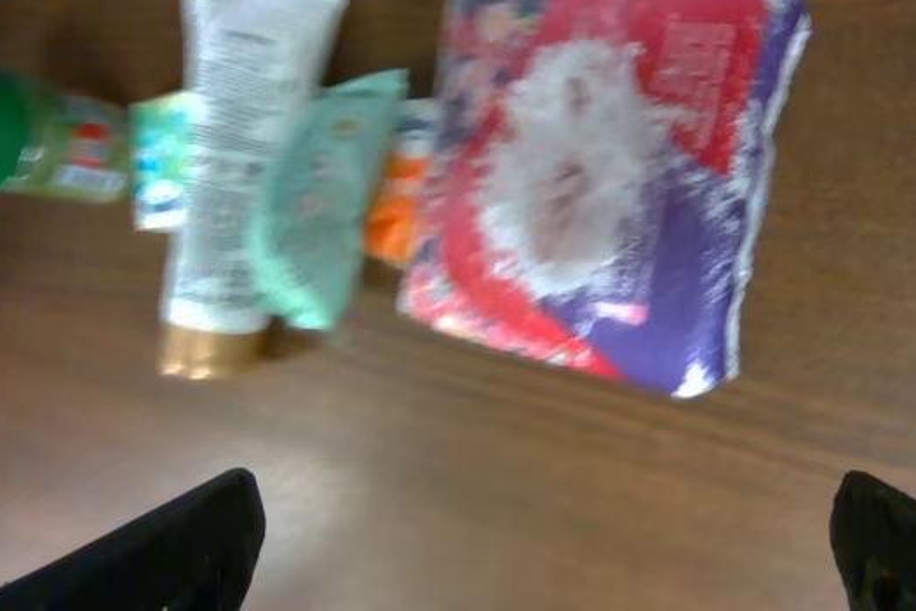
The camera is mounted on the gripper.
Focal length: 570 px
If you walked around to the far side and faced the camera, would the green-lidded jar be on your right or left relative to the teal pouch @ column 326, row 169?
right

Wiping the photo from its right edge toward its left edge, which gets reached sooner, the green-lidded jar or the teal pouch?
the teal pouch

